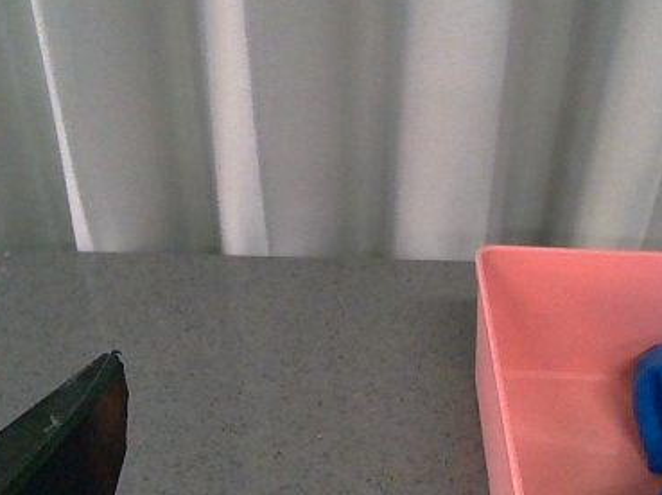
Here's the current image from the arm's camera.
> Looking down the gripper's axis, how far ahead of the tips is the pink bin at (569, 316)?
Roughly 330 mm.
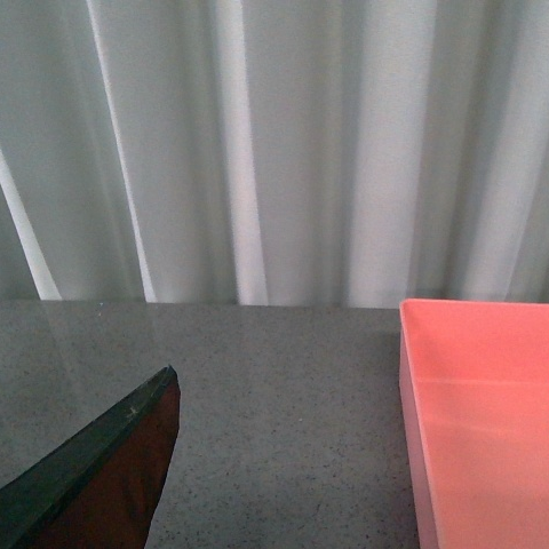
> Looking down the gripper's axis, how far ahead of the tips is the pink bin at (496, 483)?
Roughly 189 mm.
